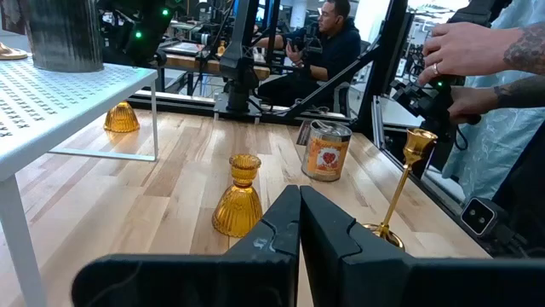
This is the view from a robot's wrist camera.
<question>Swinging the camera to the left, is the gold candle stick holder at (x=421, y=137) lost from view earlier or later than the middle of the current shot?</question>
<answer>earlier</answer>
<question>After a horizontal flip (left swapped with right), which half of the image would the part of the gold candle stick holder at (x=421, y=137) be in, left or right?</question>
<answer>left</answer>
